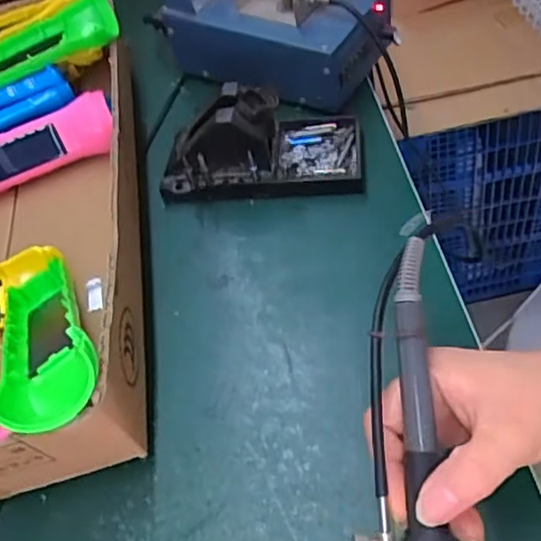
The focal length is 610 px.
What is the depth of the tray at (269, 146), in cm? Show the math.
Edge pixels: (168, 157), (363, 146)
Actual size ≈ 15.3 cm
Apparent size = √((363 − 168)² + (157 − 146)²) = 195 px
Distance = focal length × actual size ÷ apparent size = 610 × 15.3 ÷ 195 = 47.9 cm
